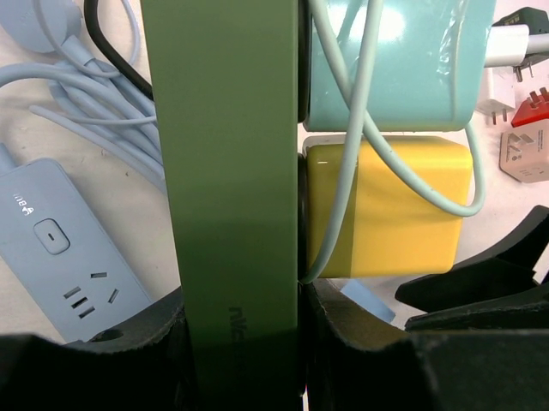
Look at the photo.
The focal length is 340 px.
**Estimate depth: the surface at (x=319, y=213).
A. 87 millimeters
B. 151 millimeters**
A.

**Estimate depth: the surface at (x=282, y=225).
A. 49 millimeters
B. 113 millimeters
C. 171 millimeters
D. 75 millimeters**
D.

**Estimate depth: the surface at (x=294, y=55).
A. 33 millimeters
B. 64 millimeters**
B.

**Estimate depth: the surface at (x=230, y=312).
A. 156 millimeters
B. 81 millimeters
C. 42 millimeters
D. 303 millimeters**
B.

